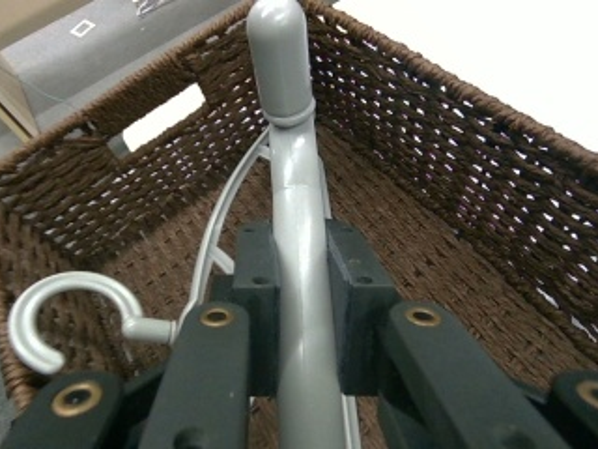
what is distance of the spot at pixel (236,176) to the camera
Roughly 30.1 cm
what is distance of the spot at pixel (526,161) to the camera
Roughly 20.9 cm
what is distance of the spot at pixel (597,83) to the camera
Roughly 35.8 cm
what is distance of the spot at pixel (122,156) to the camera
Roughly 29.2 cm
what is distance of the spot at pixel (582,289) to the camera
Roughly 23.0 cm
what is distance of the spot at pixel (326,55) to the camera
Roughly 29.2 cm
